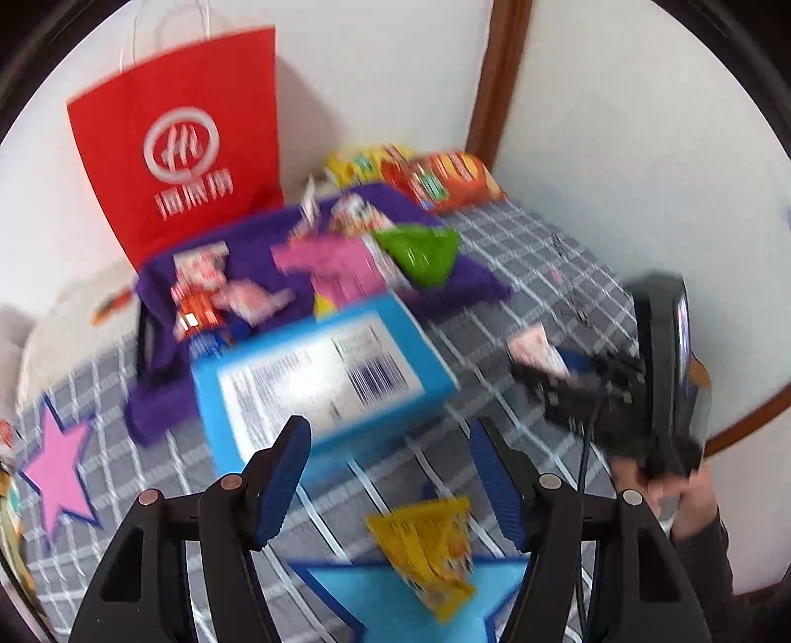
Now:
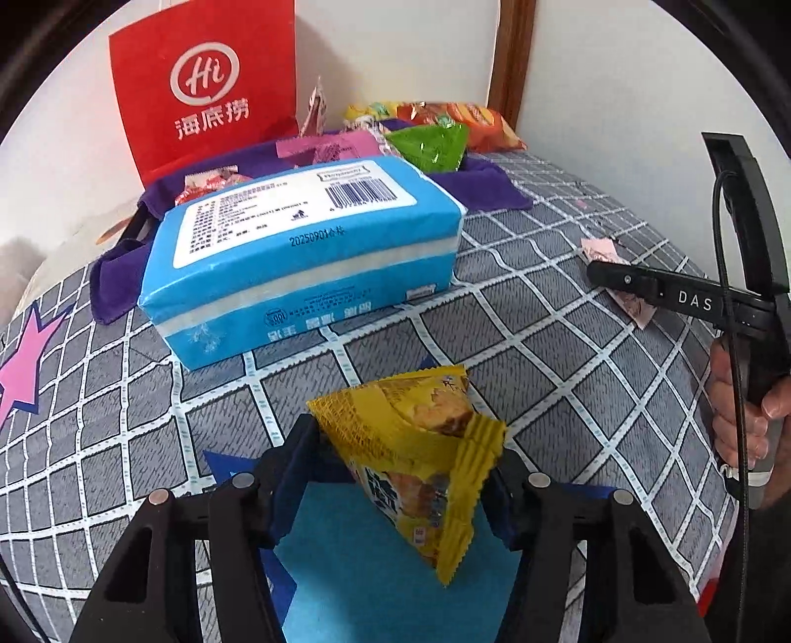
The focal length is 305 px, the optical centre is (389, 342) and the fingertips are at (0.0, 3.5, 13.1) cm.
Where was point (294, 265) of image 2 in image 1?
[336, 449]
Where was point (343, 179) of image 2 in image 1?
[359, 353]
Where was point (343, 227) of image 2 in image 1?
[370, 422]
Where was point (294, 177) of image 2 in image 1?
[315, 347]
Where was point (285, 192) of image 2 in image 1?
[312, 374]
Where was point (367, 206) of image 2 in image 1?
[385, 398]
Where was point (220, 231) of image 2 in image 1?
[270, 425]
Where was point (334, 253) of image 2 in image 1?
[364, 436]
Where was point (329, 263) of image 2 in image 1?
[359, 439]
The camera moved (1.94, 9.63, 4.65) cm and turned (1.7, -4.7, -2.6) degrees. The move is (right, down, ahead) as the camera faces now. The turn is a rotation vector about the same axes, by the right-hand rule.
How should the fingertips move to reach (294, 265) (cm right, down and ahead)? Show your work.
Match in image 1: (336, 449)
Lens distortion: small
Without the rotation = (336, 449) rotated by (-1.7, 4.7, 2.6) degrees = (356, 456)
Parallax in y = 456 - 265 = 191 px
Pixels from centre = 456 - 342 = 114 px
Depth = (focal length * move down - pixels from centre * move ahead) / parallax = (305 * 9.63 - 114 * 4.65) / 191 = (2937.15 - 530.1) / 191 = 2407.05 / 191 = 12.6 cm
Right of the camera: about -4.2 cm
Down from the camera: about -3.4 cm
Offset = (right, down, depth) - fingertips = (-4.2, -3.4, 12.6) - (0.0, 3.5, 13.1) = (-4.2, -6.9, -0.5) cm
Would closing now pinch that exact spot? no
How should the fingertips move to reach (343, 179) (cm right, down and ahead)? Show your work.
Match in image 1: (359, 353)
Lens distortion: too large to triangulate
Depth by eye: about 14.0 cm
Right of the camera: about -2.4 cm
Down from the camera: about -8.4 cm
Offset = (right, down, depth) - fingertips = (-2.4, -8.4, 14.0) - (0.0, 3.5, 13.1) = (-2.4, -11.9, 0.9) cm
Would closing now pinch that exact spot? no
